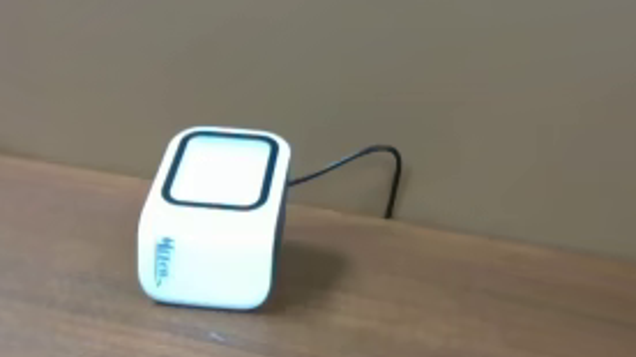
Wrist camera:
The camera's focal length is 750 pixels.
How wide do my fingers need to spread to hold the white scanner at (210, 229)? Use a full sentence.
Width-wise, the white scanner at (210, 229) comes in at 9.2cm.

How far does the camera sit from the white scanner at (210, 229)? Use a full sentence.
From where the picture was taken, the white scanner at (210, 229) is about 47.9cm away.

